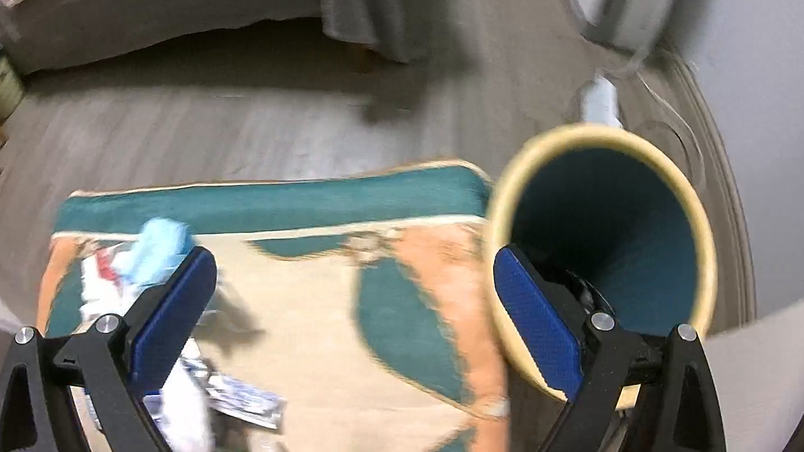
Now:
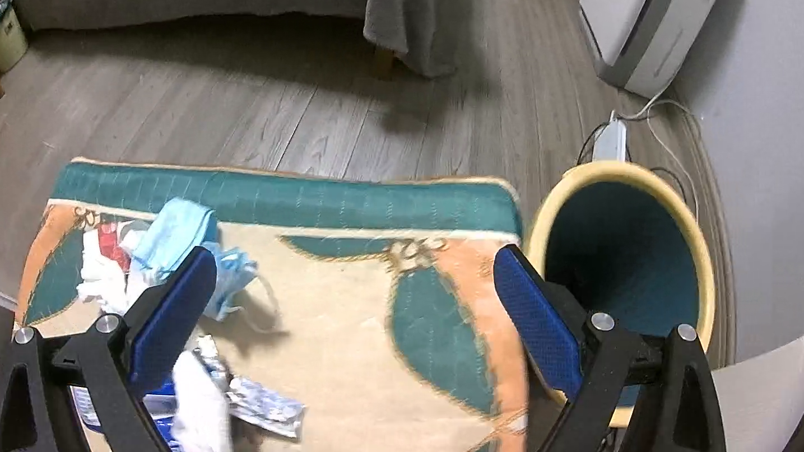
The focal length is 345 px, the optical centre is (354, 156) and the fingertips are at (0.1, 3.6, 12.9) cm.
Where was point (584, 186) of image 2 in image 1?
[556, 156]
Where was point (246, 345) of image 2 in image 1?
[227, 346]
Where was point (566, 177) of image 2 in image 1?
[532, 149]
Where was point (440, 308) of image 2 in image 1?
[403, 297]
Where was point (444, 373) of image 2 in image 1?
[412, 362]
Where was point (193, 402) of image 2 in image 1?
[175, 398]
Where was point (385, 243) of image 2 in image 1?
[347, 237]
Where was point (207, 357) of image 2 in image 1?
[189, 357]
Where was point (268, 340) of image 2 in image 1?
[245, 339]
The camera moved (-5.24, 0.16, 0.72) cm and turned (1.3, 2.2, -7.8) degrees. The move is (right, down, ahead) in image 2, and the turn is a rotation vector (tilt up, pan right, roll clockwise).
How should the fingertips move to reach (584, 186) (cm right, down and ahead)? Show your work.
Same point in image 1: (556, 156)
Lens distortion: too large to triangulate
Depth by eye ≈ 27.8 cm
Right of the camera ≈ 22.1 cm
Down from the camera ≈ 2.9 cm
Offset = (right, down, depth) − fingertips = (22.1, 2.9, 27.8) − (0.1, 3.6, 12.9) = (22.0, -0.7, 14.9) cm
Between the fingers? no
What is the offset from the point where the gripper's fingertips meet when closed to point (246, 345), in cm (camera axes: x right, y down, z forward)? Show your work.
Same point in image 1: (227, 346)
Lens distortion: too large to triangulate
Depth by eye ≈ 23.2 cm
Right of the camera ≈ -8.5 cm
Down from the camera ≈ 14.8 cm
Offset = (right, down, depth) − fingertips = (-8.5, 14.8, 23.2) − (0.1, 3.6, 12.9) = (-8.6, 11.2, 10.3) cm
Between the fingers? no
